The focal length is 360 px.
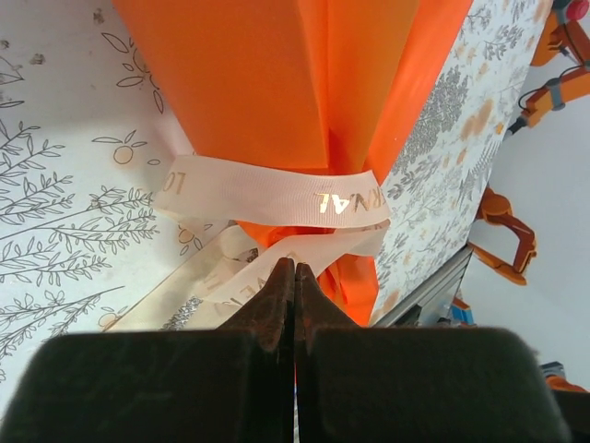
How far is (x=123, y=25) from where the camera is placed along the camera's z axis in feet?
0.447

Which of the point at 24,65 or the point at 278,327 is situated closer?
the point at 278,327

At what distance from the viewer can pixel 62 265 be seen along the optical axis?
0.158 meters

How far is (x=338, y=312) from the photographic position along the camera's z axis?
0.090m

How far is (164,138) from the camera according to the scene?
0.167 metres

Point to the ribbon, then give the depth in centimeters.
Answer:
(277, 198), 13.7 centimeters

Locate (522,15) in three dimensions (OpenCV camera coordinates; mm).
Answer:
(261, -234, 405)

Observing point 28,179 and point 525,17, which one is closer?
point 28,179

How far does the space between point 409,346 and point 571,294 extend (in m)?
0.766

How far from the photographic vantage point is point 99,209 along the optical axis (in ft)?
0.523

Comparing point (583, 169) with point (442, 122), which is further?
point (583, 169)

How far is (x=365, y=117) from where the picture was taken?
0.117 metres

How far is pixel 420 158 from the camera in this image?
1.219 feet

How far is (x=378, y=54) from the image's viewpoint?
97 mm

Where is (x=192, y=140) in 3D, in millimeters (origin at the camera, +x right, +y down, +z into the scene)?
(-38, -31, 139)

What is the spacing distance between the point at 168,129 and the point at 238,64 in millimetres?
77

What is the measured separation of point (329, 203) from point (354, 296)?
0.424 ft

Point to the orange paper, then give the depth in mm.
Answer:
[248, 83], 107 mm

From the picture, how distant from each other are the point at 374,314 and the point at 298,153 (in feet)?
1.265
